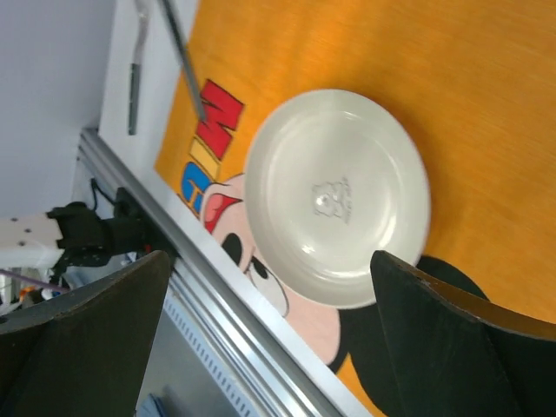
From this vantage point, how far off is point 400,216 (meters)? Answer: ~0.284 meters
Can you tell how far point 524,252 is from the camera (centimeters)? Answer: ~23.3 centimeters
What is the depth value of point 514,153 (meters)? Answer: ~0.230 meters
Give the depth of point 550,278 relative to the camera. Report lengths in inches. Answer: ~8.9 inches
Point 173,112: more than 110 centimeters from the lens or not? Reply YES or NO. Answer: NO
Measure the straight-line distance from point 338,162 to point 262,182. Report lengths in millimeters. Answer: ~95 millimeters
